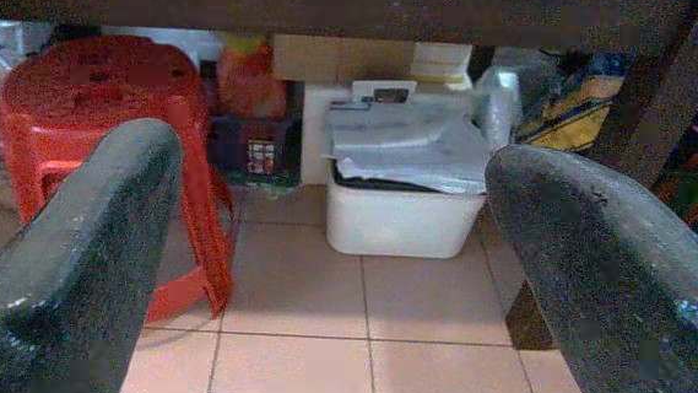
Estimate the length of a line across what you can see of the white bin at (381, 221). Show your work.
True span: about 30.5 cm
Edge pixels: (327, 215), (470, 231)
Span in pixels = sqrt((470 - 327)^2 + (231 - 215)^2) = 144 px
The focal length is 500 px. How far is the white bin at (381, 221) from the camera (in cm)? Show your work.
Distance = focal length * true span / span in pixels = 500 * 30.5 / 144 = 105.9 cm
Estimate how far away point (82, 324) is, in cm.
6.2
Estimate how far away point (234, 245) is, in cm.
112.2
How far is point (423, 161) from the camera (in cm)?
97.5
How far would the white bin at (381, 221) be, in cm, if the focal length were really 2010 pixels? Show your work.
Distance = focal length * true span / span in pixels = 2010 * 30.5 / 144 = 425.7 cm
